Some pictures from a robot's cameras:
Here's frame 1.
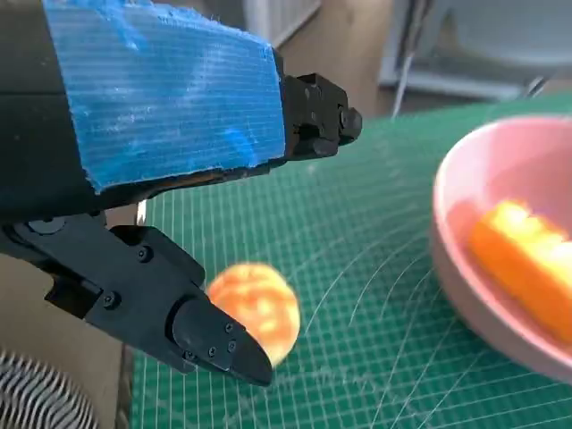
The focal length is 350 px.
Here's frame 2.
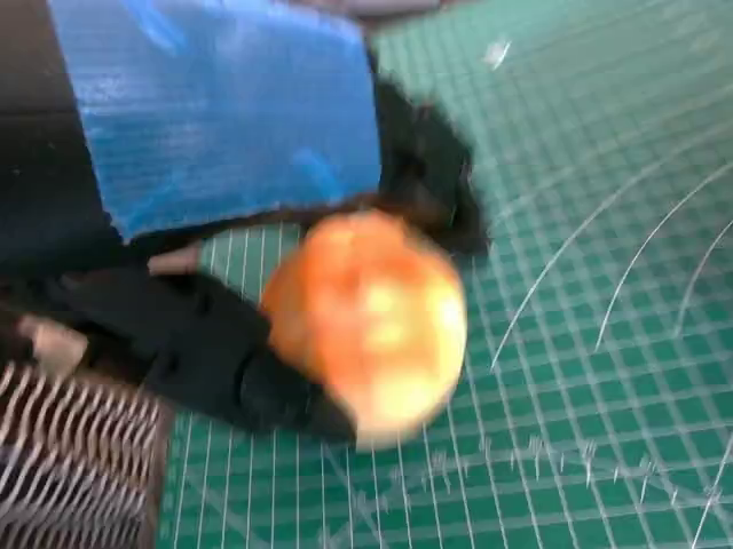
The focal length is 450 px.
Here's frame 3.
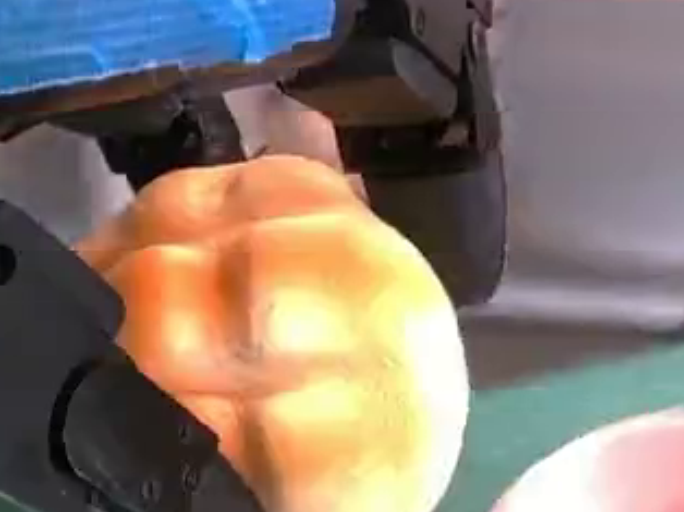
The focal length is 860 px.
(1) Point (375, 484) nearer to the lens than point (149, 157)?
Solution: yes
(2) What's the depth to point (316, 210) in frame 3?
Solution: Looks like 129 millimetres.
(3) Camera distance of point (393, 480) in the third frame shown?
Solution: Maybe 125 millimetres.
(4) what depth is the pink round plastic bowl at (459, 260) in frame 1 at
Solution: About 200 millimetres from the camera.
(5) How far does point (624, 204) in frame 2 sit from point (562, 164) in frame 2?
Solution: About 32 millimetres.
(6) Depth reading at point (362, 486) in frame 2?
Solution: The depth is 152 millimetres.
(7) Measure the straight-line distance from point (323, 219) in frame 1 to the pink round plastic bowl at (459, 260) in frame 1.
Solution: Just about 147 millimetres.
